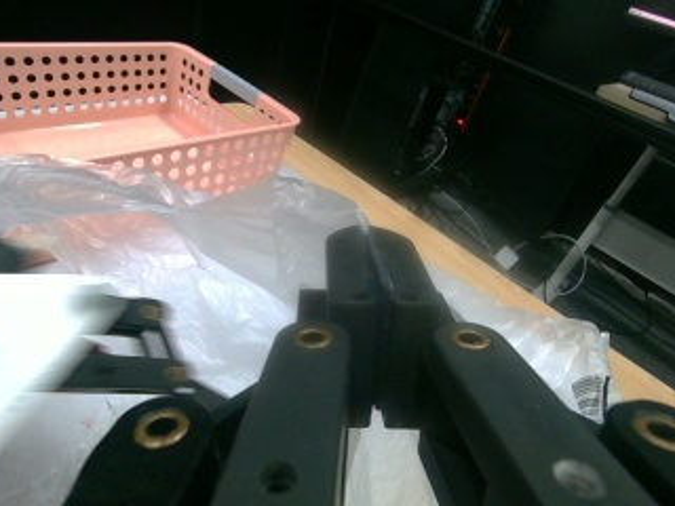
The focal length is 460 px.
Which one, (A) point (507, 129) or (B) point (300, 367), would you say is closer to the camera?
(B) point (300, 367)

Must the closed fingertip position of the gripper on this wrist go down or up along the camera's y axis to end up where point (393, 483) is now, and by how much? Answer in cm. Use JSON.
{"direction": "down", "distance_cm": 12.3}

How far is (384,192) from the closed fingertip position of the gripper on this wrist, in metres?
1.74

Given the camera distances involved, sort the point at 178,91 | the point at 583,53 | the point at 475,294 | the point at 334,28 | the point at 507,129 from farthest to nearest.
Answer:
1. the point at 507,129
2. the point at 583,53
3. the point at 334,28
4. the point at 178,91
5. the point at 475,294

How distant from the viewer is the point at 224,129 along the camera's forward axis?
49.0 centimetres

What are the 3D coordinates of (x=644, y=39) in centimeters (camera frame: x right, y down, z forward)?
(99.0, -69.2, 148.9)

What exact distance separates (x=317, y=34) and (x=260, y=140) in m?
1.18

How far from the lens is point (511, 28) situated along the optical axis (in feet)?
6.04

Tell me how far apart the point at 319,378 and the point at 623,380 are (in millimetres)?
436

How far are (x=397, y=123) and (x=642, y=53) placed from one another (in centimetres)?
81.0

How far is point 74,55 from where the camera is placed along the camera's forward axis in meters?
0.43

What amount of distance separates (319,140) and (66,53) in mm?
1213

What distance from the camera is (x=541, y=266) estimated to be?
1.71 m

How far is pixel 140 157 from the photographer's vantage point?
0.32m

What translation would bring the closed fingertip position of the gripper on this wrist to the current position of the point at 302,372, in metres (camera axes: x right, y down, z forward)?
(-0.011, 0.010, -0.048)

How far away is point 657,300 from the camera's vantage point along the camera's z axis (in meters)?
1.76

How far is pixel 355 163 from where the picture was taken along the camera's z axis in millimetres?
1652

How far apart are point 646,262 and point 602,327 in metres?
0.27

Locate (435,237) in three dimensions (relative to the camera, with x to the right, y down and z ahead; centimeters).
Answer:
(10.9, -1.8, 51.7)

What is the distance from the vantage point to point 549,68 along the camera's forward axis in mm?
1755

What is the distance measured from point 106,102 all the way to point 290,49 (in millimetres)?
1089

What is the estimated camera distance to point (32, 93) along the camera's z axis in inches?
17.23

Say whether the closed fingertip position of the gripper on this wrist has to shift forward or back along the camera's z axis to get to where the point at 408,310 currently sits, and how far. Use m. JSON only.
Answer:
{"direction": "back", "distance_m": 0.035}

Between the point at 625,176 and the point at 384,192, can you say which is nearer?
the point at 625,176

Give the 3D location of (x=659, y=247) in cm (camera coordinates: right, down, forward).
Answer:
(99.1, -1.6, 142.4)

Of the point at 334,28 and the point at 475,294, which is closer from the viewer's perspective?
the point at 475,294

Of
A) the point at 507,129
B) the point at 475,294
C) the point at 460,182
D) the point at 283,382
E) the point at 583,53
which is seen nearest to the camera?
the point at 283,382
